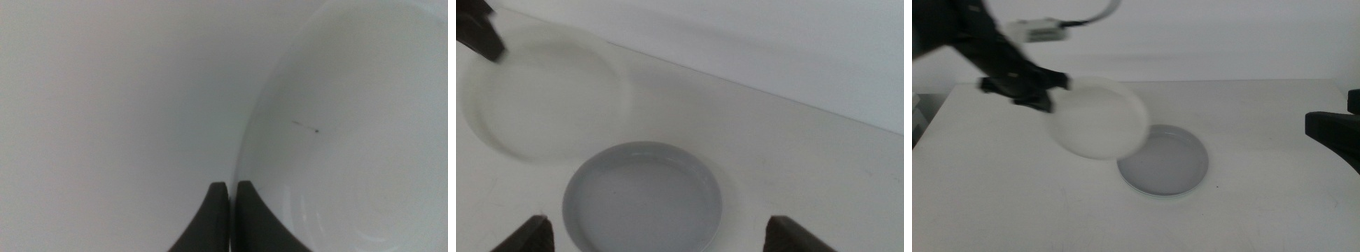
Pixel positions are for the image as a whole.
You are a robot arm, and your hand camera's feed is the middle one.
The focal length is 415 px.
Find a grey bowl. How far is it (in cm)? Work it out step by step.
Pixel: (643, 207)
Edges: (562, 208), (722, 208)
Apparent size = 722 − 562 = 160 px
True size ≈ 18.9 cm
Depth = focal length × true size / apparent size = 415 × 18.9 / 160 = 49.0 cm
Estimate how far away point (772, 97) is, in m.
0.654
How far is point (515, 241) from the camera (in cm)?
9.7
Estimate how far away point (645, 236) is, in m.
0.481
